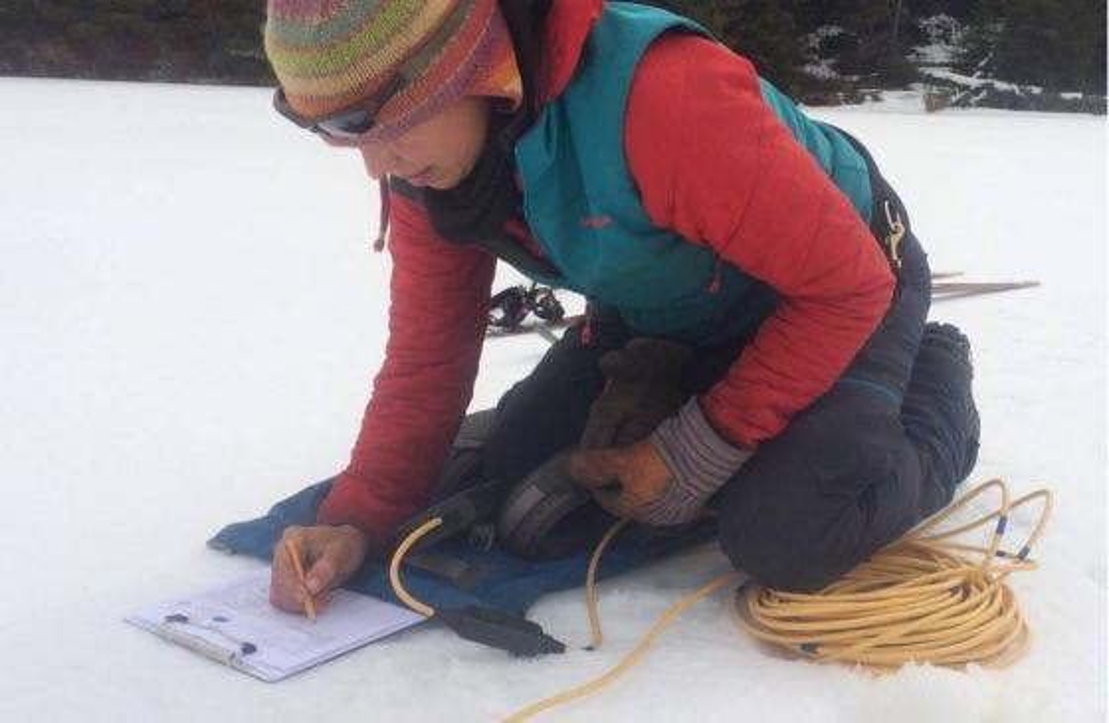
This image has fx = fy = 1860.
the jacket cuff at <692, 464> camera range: 222 cm.
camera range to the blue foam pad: 235 cm.
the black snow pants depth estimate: 218 cm.
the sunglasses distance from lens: 198 cm.
